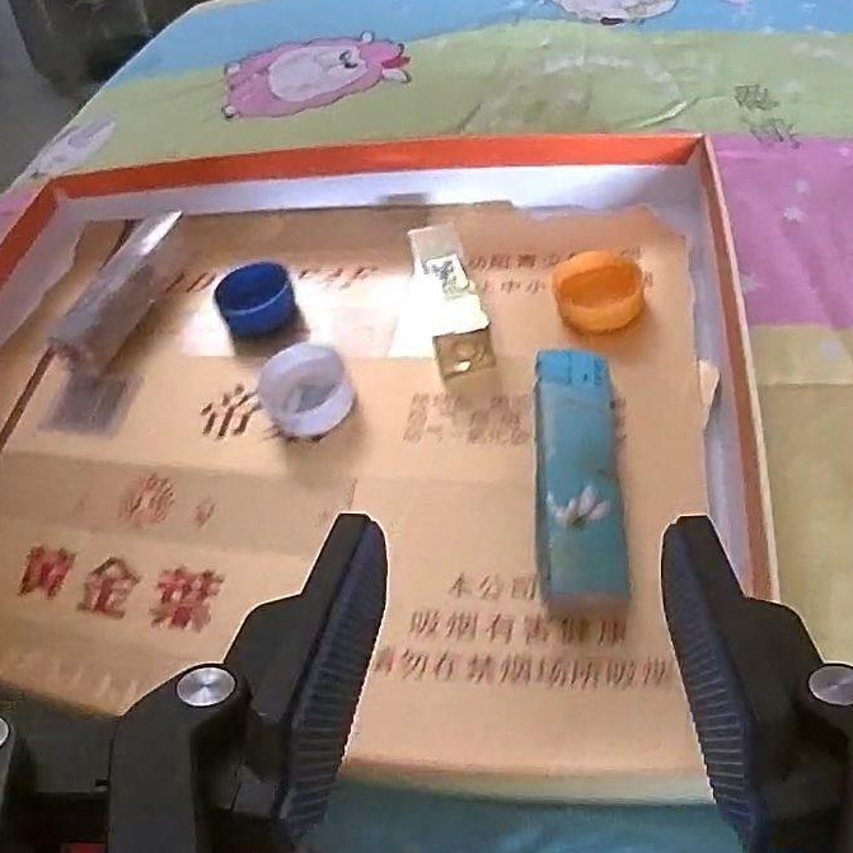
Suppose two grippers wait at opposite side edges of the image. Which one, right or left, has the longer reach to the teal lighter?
Left
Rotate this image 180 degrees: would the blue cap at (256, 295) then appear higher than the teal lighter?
No
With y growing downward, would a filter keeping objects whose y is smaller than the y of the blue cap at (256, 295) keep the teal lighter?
No
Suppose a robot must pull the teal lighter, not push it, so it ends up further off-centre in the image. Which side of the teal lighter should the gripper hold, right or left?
Right
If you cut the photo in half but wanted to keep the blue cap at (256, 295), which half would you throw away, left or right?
Right
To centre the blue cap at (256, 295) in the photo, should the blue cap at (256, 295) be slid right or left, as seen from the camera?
Right
